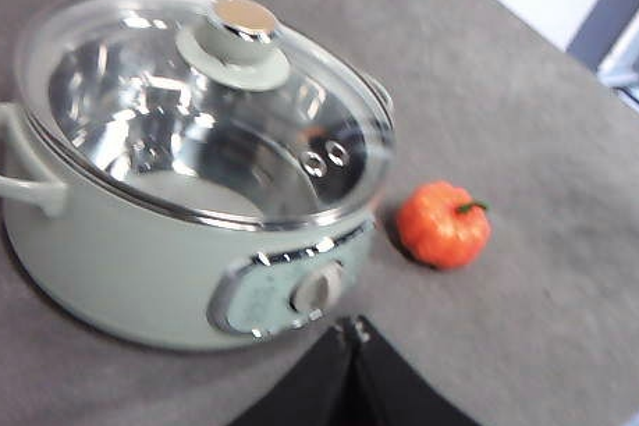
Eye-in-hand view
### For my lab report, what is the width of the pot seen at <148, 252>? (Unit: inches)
around 9in

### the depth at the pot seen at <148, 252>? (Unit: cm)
around 34cm

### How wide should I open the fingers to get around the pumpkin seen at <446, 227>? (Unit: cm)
around 8cm

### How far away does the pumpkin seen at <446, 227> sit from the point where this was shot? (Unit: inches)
around 21in

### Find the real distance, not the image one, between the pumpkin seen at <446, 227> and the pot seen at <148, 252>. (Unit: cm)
around 28cm

